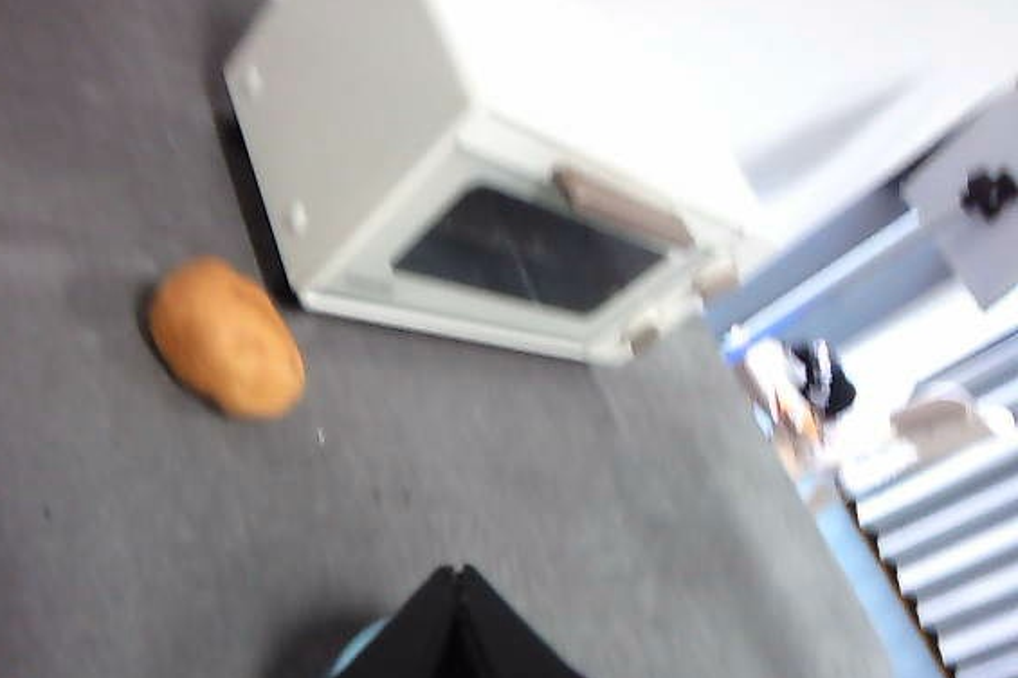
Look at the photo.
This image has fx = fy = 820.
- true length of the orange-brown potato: 94 mm
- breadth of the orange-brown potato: 64 mm
